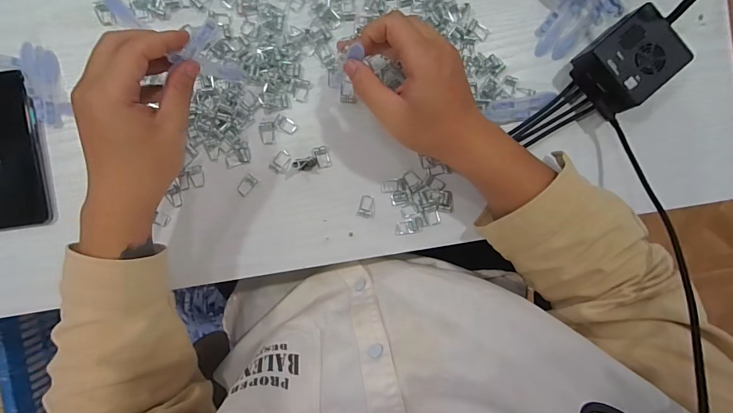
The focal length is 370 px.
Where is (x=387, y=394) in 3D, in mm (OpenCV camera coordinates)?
(18, 166, 327)

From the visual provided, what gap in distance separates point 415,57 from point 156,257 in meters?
0.29

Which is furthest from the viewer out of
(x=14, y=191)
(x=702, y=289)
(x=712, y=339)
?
(x=702, y=289)

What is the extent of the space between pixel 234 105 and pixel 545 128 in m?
0.34

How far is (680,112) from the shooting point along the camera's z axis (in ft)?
1.36

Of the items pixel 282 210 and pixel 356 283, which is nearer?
pixel 282 210

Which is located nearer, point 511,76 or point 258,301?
point 511,76

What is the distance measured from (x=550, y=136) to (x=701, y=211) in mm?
1268

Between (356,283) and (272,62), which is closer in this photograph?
(272,62)

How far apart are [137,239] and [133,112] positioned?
4.14 inches

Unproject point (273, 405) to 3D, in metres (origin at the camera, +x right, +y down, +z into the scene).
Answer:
(-0.078, 0.167, 0.311)

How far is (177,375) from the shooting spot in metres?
0.36

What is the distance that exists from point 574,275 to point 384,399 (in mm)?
211

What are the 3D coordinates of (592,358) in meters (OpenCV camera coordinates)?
(0.175, 0.118, 0.289)

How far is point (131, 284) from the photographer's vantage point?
31.6cm

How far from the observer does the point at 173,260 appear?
408mm

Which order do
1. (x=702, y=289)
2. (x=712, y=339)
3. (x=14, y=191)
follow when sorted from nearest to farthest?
(x=712, y=339)
(x=14, y=191)
(x=702, y=289)

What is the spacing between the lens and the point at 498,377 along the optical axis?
0.999ft

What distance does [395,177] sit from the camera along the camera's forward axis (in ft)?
1.34

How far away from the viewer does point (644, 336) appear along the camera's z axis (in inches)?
12.27

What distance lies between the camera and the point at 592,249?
344mm

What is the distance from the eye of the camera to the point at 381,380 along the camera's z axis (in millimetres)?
341

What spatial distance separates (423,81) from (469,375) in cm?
24.8
